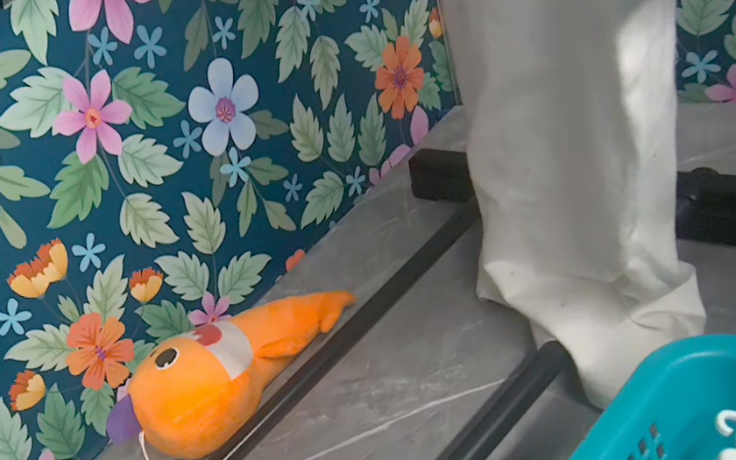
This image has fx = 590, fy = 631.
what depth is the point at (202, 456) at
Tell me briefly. 46.3 centimetres or so.
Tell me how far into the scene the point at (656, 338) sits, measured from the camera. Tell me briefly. Around 44.8 centimetres.
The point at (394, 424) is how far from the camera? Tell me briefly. Approximately 47.4 centimetres.
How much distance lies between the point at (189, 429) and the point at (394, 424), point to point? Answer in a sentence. My estimate is 16.6 centimetres.
